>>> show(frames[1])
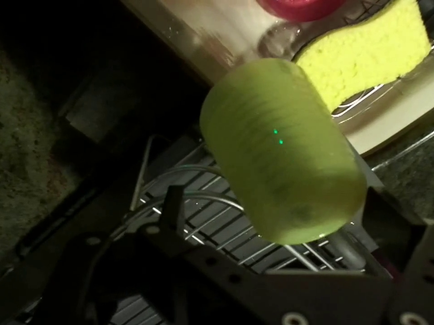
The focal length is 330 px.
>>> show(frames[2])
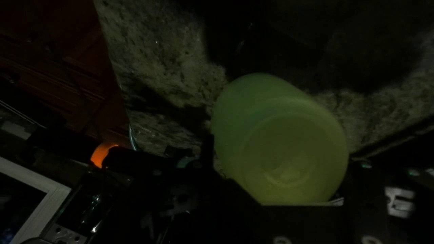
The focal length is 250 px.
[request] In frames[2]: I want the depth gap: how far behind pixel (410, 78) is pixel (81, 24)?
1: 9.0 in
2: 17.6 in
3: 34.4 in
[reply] 3
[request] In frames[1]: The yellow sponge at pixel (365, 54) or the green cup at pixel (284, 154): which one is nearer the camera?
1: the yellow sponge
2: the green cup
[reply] 2
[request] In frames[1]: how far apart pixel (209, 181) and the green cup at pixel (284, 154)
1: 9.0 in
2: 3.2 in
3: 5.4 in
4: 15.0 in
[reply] 3
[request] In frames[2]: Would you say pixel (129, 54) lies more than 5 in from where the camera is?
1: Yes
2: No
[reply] 1
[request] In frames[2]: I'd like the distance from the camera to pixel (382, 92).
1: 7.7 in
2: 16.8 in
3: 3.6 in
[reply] 1
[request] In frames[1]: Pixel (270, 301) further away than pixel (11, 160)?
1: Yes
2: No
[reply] 2
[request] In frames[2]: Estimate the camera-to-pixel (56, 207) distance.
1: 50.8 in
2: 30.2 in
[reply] 1
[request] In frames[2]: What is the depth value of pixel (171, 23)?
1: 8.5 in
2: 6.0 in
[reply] 1
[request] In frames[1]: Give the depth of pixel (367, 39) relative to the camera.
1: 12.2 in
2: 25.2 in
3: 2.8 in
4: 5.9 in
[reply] 1
